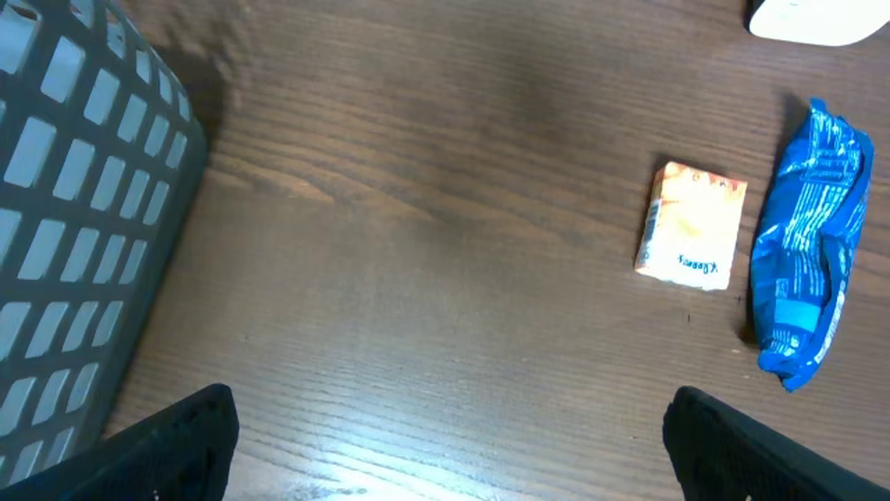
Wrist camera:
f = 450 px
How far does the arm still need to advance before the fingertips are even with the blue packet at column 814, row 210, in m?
0.212
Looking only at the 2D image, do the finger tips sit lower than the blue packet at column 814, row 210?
yes
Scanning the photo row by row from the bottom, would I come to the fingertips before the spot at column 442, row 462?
no
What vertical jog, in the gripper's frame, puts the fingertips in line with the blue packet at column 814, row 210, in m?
down: 0.035
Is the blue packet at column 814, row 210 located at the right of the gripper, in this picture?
yes
